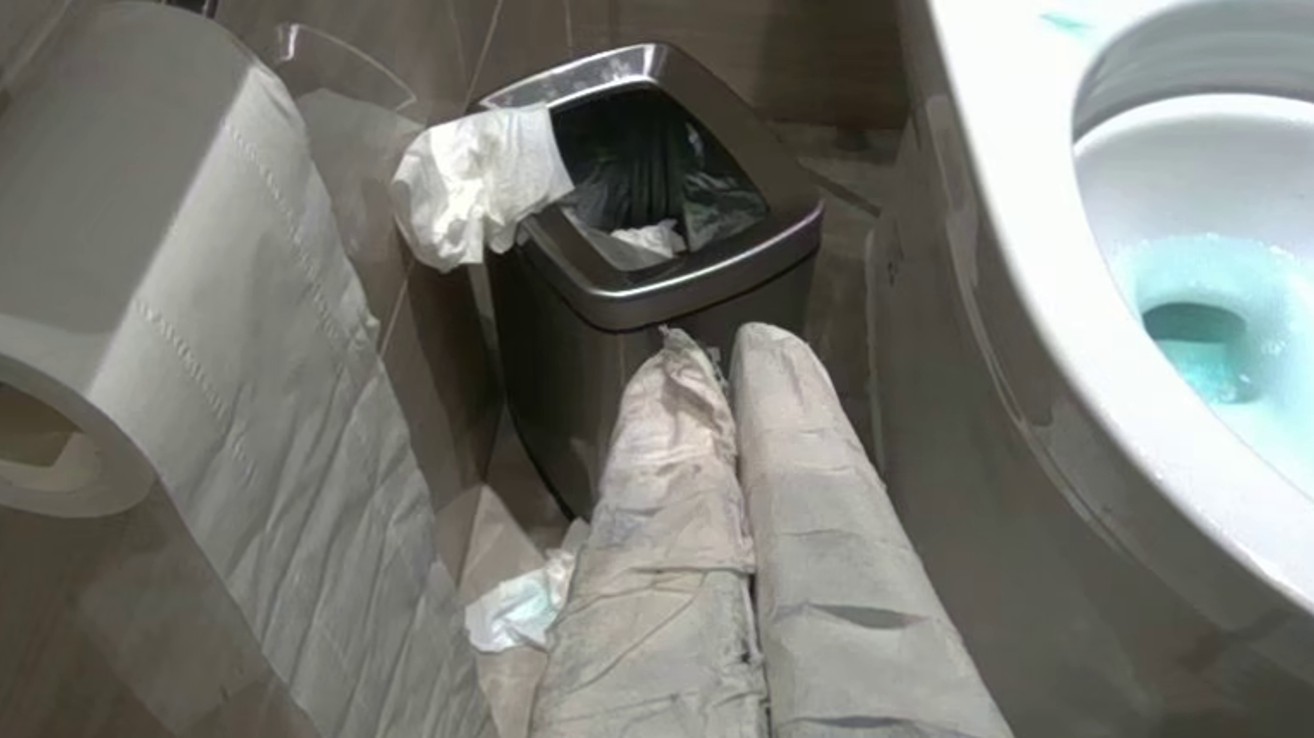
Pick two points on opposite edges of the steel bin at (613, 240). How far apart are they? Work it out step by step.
Physical size ≈ 22.8 cm
Opposite edges: (495, 340), (755, 121)
Size in the image = √((755 - 495)² + (340 - 121)²) = 340 px
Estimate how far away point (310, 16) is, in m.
0.505
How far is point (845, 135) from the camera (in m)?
1.195
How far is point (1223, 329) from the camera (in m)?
0.704
